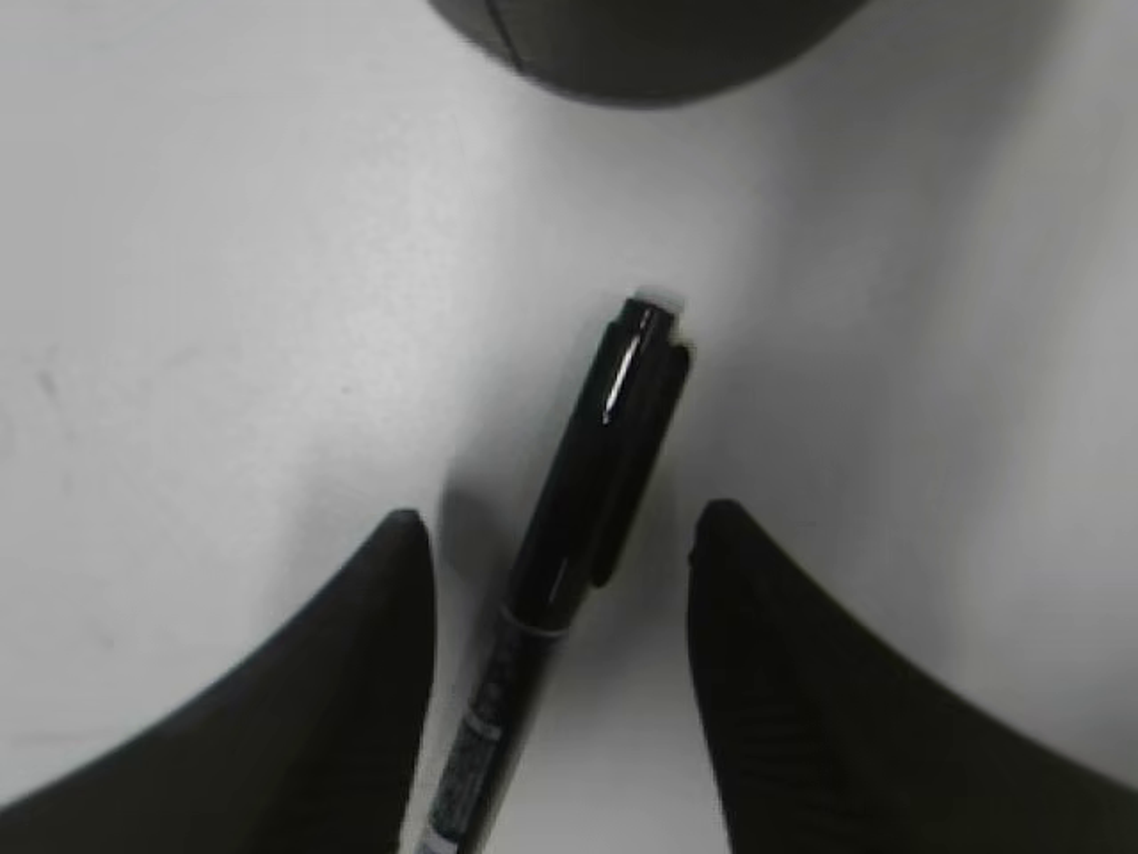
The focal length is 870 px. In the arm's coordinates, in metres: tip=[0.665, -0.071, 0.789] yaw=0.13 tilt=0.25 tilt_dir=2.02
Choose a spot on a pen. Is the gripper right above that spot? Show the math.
Pen: pixel (566, 534)
Going straight down, the gripper lands at: (565, 566)
Gap right in the picture ≈ 0.001 m
Gap up in the picture ≈ 0.005 m
Picture right, in the arm's axes = (cos(yaw), sin(yaw)) = (cos(0.13), sin(0.13)) = (0.992, 0.130)
Picture up, in the arm's axes = (-sin(yaw), cos(yaw)) = (-0.130, 0.992)
Move = gap right × picture right + gap up × picture up = 0.001 × (0.992, 0.130) + 0.005 × (-0.130, 0.992) = (0.000, 0.005) m
Target = tip + move = (0.665, -0.071) + (0.000, 0.005) = (0.665, -0.066) m
Length of the move = √(0.000² + 0.005²) = 0.005 m
Lined up (within 0.02 m)? 0.005 < 0.02, so yes
